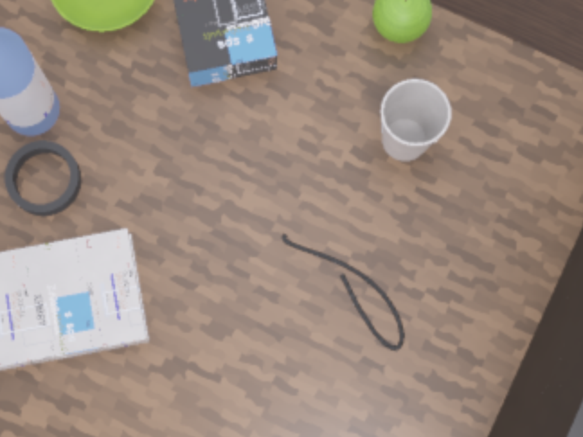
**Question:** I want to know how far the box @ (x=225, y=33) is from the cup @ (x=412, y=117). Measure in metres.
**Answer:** roughly 0.27 m

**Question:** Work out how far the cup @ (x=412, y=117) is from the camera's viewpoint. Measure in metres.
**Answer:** roughly 1.39 m

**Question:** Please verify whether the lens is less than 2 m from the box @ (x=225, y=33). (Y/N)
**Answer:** Y

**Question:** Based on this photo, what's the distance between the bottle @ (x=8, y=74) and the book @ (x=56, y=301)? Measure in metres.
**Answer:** roughly 0.29 m

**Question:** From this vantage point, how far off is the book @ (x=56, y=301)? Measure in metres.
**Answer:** roughly 1.31 m

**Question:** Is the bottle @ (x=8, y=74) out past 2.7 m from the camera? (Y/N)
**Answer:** N

